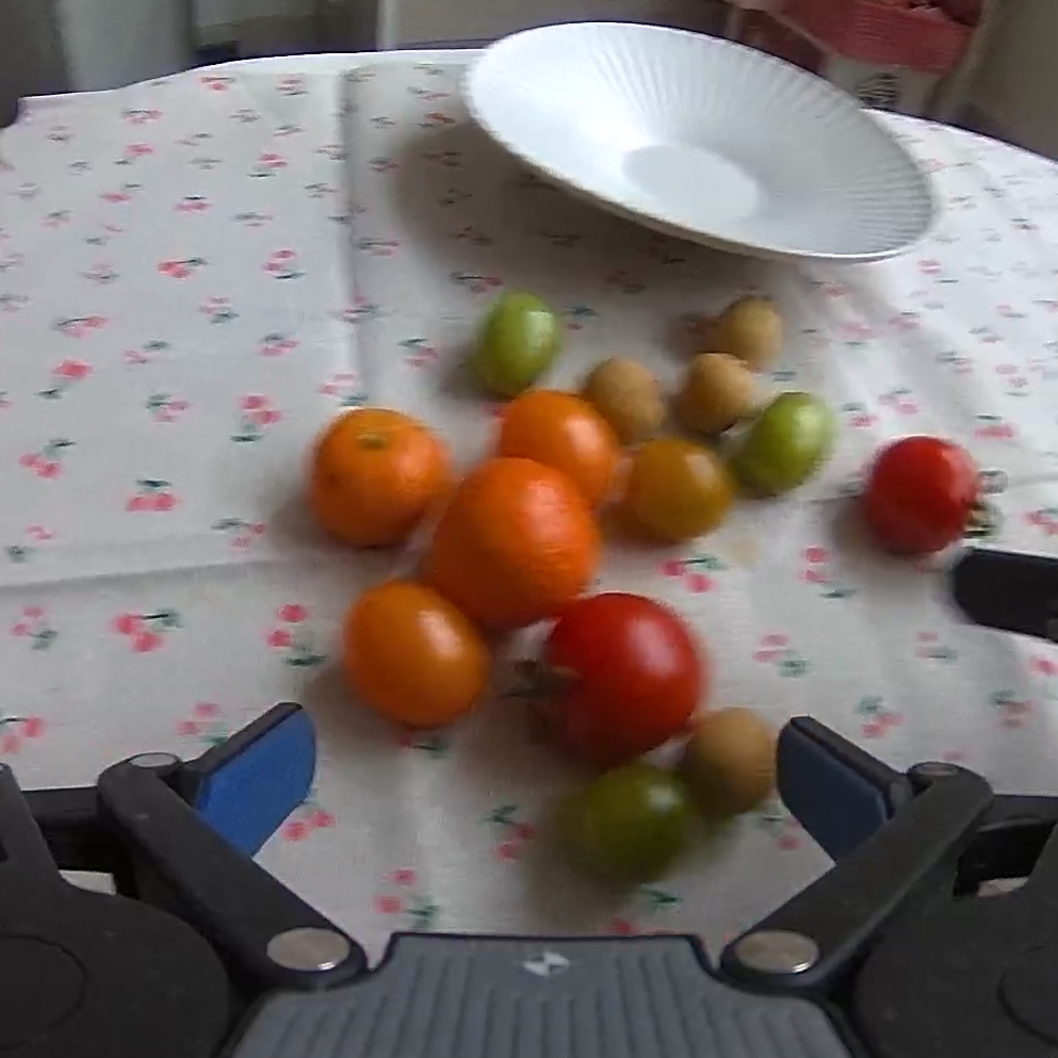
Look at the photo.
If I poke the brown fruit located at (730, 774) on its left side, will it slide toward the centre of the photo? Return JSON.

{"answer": "no"}

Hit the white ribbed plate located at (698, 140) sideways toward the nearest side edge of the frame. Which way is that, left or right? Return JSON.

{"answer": "right"}

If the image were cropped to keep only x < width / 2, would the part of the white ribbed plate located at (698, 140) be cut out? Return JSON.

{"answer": "yes"}

